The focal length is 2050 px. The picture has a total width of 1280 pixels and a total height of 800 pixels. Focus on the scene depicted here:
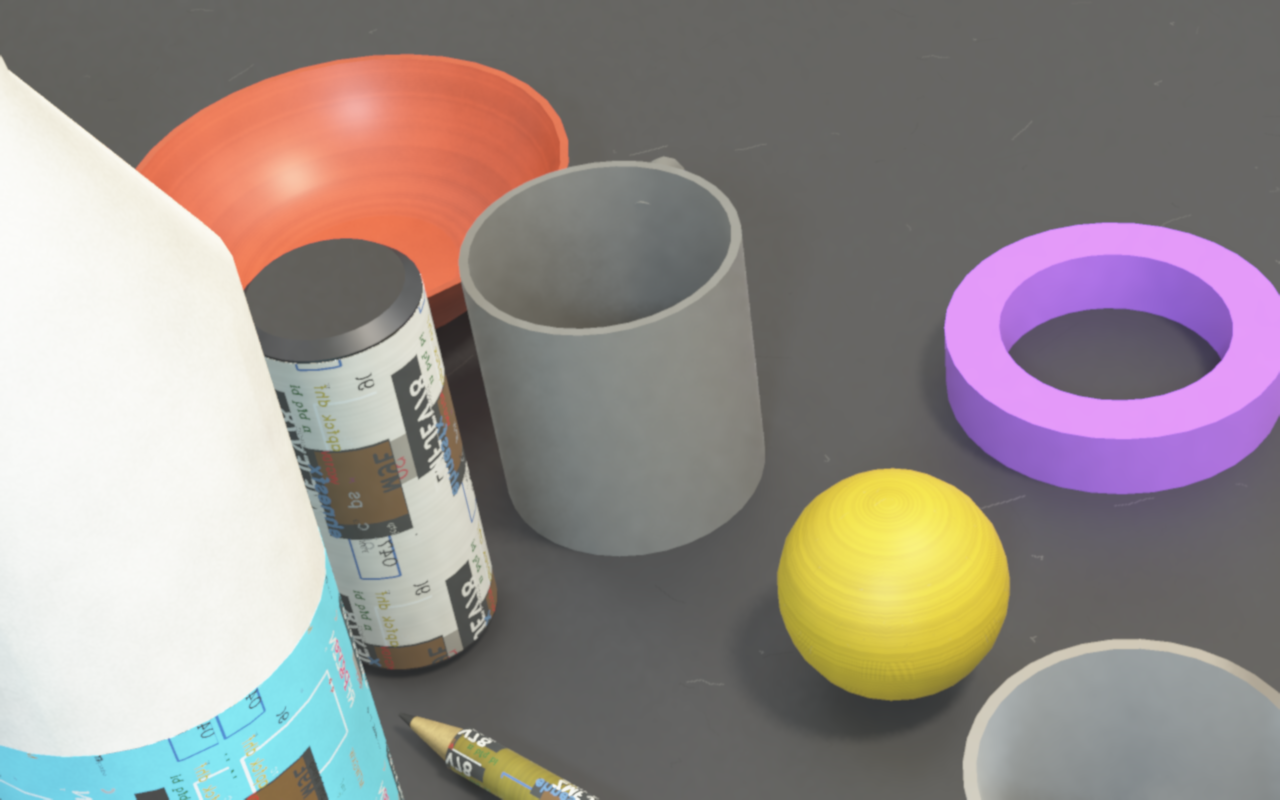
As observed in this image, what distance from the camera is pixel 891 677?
57.0 cm

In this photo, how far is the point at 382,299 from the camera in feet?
1.830

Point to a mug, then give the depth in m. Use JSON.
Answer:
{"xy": [621, 395], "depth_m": 0.616}

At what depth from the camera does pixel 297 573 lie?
0.432m

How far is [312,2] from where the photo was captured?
95.7 centimetres

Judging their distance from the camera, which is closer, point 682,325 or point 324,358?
point 324,358

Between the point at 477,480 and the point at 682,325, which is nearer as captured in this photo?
the point at 682,325

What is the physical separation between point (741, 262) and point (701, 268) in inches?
1.93

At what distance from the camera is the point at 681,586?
649 millimetres

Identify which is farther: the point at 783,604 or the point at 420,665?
the point at 420,665

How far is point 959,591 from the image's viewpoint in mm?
563

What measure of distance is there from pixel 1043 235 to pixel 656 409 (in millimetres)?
180

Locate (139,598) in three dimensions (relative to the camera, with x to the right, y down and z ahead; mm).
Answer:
(-97, 38, 396)

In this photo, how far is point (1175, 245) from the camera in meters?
0.708

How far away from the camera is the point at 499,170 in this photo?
0.800 meters

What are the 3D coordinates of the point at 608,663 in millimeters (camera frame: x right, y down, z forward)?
(-10, 81, 628)

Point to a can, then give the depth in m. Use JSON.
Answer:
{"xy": [377, 447], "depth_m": 0.571}

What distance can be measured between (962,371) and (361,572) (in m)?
0.210

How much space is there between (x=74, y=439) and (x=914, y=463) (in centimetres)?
36.3
